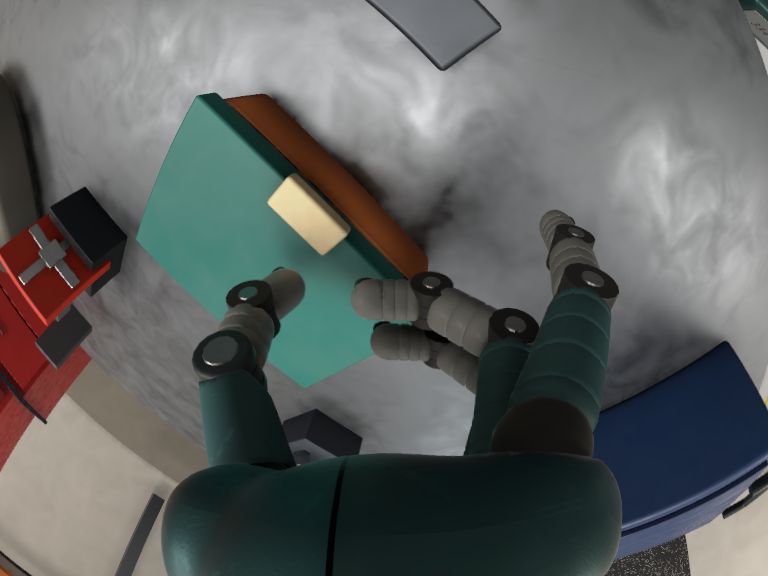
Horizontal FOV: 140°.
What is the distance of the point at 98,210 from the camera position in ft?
0.837

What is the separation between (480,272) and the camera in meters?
0.235

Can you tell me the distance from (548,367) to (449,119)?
0.567 feet

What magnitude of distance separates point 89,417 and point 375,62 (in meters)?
3.556

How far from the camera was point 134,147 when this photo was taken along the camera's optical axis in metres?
0.213

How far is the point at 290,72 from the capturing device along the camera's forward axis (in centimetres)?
16.9

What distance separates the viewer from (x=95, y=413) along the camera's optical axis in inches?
75.77

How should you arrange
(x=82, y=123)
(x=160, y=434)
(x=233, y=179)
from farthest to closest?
(x=160, y=434) > (x=82, y=123) > (x=233, y=179)

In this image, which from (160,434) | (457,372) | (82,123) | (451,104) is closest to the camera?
(457,372)

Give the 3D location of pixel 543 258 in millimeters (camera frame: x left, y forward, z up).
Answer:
(-122, 218, 22)

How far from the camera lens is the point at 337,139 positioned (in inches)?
7.65

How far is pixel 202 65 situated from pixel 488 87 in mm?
207

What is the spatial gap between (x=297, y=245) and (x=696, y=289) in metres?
0.352

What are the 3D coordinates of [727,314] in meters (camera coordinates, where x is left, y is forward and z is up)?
(-0.387, 0.199, -0.030)

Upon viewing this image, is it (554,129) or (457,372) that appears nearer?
(457,372)

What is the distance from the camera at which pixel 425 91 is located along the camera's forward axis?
16.7 cm

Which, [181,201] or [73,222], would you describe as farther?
[73,222]

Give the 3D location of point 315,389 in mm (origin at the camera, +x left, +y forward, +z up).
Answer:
(85, 368, -125)

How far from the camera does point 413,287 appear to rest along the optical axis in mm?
111

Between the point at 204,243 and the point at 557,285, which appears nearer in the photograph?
the point at 557,285

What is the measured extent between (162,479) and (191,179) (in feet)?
11.374

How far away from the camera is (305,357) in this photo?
220mm

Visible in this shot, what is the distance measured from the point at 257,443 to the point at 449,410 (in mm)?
318
